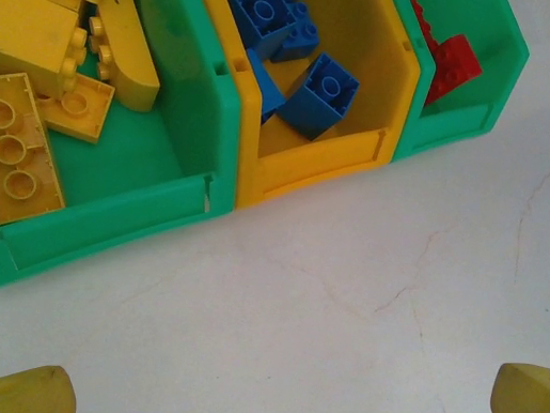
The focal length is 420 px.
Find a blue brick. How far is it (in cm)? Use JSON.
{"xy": [325, 91], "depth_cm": 25.2}
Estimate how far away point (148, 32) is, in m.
0.221
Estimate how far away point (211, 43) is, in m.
0.185
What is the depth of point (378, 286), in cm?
29.8
